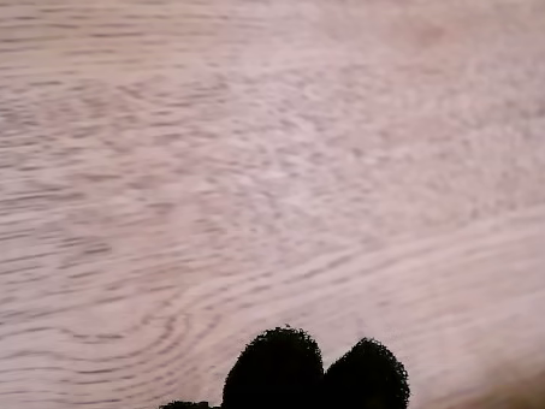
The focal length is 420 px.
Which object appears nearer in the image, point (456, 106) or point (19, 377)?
point (19, 377)

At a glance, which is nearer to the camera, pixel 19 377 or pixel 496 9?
pixel 19 377

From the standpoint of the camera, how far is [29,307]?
15.2cm

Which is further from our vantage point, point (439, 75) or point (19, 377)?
point (439, 75)

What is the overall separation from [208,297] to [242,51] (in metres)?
0.10

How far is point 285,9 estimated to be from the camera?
18.8 cm

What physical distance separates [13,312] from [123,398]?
0.05m

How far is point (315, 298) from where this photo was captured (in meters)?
0.18

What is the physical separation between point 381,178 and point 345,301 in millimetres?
58

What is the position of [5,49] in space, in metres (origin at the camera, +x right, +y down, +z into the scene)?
(-0.096, -0.056, 0.159)

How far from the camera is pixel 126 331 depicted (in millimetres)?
158

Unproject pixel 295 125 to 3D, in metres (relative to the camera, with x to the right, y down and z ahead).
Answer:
(0.010, -0.034, 0.183)

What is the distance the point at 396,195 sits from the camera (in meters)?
0.19

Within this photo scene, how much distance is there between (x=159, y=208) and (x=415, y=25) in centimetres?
15.0

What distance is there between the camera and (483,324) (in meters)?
0.20

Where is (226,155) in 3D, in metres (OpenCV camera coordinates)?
(-0.019, -0.020, 0.175)

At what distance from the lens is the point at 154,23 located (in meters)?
0.17

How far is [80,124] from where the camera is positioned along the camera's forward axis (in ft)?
0.53

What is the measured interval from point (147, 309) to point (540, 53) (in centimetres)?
23.9

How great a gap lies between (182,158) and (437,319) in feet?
0.44

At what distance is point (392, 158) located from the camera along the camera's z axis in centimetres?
19.3
